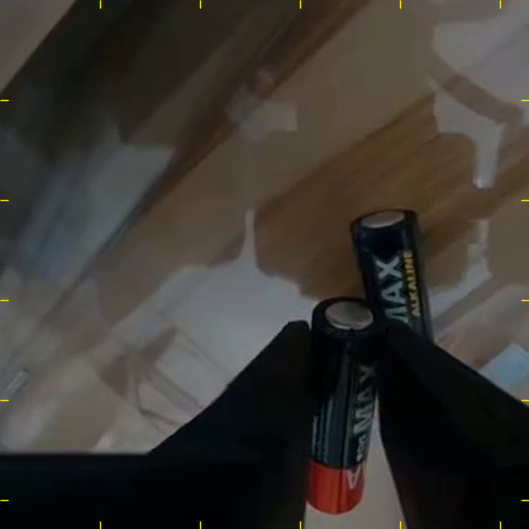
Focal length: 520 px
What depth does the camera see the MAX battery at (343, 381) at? roughly 9.4cm
